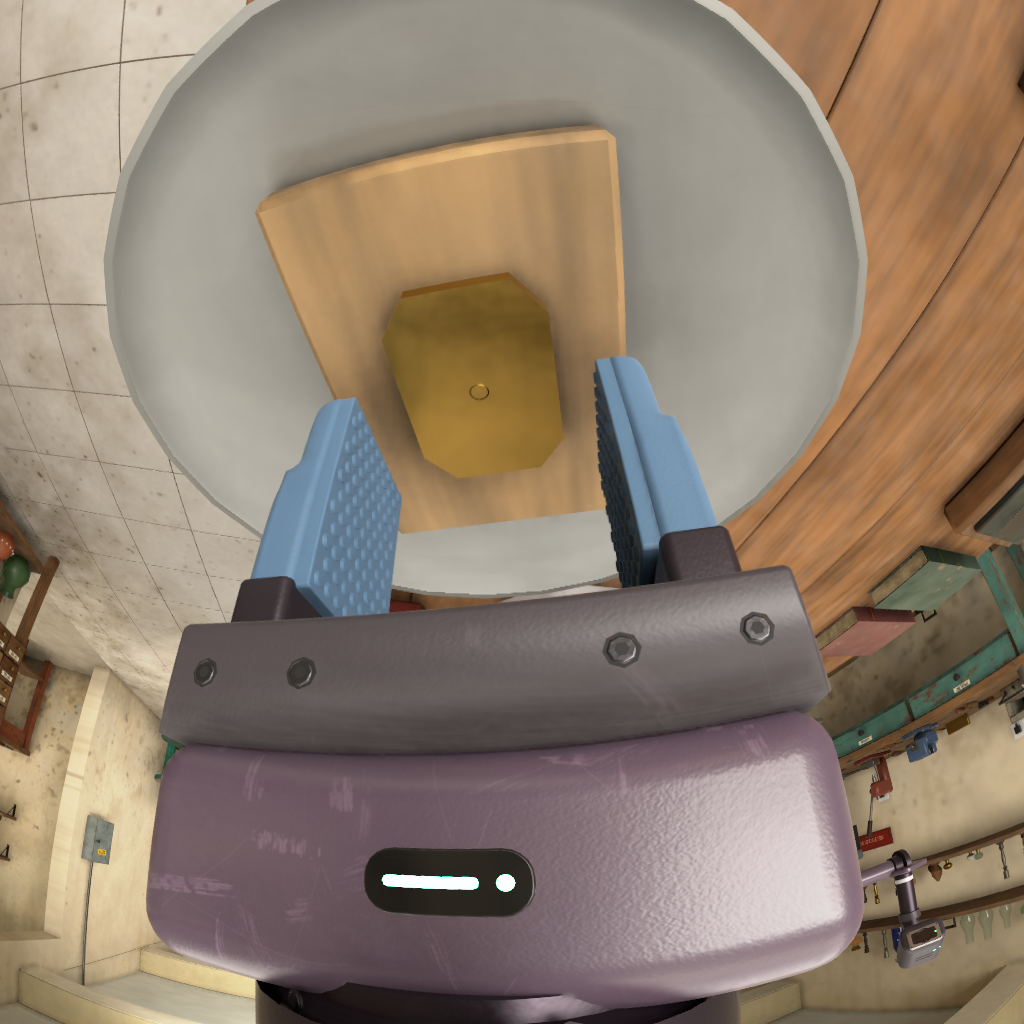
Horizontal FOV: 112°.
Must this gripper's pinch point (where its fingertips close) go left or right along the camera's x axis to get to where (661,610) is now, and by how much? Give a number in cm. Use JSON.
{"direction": "right", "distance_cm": 2.5}

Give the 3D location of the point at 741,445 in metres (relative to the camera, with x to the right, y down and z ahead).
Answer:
(0.081, -0.023, 0.171)

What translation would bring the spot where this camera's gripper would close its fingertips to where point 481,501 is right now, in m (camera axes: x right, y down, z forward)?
(-0.004, 0.016, 0.040)

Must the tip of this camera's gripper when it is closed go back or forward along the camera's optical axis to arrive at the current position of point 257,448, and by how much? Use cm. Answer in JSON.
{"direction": "forward", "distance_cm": 3.4}

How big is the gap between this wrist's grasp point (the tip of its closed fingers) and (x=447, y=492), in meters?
0.04

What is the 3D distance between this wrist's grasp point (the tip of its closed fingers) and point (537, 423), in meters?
0.02

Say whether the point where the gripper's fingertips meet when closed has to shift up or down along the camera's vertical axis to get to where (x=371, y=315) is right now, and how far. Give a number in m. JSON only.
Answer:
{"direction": "up", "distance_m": 0.028}

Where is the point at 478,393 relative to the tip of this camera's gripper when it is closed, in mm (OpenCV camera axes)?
(-2, -11, 2)

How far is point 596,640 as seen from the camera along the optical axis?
6.4 cm

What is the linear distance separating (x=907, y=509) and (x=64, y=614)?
12.584 ft

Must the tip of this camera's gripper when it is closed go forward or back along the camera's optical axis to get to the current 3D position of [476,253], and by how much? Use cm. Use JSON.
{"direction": "back", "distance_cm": 2.3}

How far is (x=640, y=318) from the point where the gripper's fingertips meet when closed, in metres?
0.05

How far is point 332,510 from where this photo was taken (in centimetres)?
9.8

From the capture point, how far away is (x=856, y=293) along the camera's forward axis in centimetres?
11.5

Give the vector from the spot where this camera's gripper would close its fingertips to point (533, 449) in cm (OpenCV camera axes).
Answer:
(1.2, 0.1, 1.8)

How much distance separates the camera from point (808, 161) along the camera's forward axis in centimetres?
9.2

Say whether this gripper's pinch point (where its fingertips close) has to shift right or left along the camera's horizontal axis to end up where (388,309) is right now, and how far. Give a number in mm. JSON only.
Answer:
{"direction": "left", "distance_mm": 23}

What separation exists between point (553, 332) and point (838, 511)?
56.9 centimetres

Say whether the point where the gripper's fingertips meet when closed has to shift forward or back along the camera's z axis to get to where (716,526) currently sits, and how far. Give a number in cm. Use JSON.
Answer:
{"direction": "back", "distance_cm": 5.2}

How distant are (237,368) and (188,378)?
19 mm
